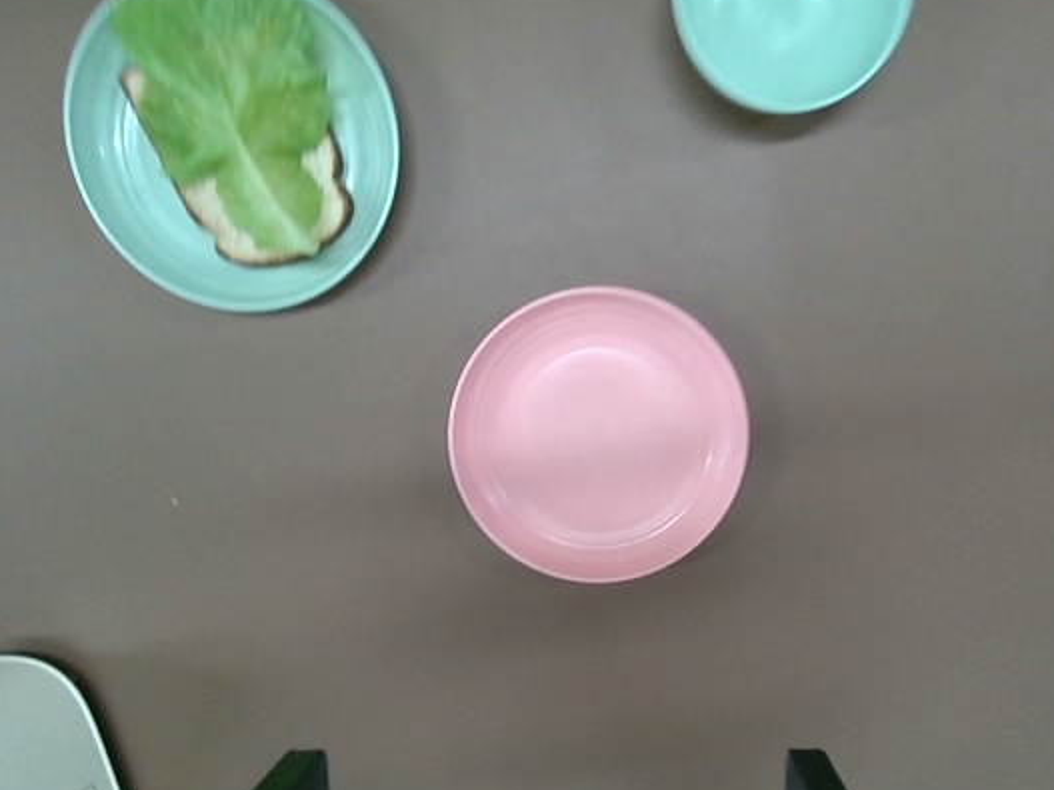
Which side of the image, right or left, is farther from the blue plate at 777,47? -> left
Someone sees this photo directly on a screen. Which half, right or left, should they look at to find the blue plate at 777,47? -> right
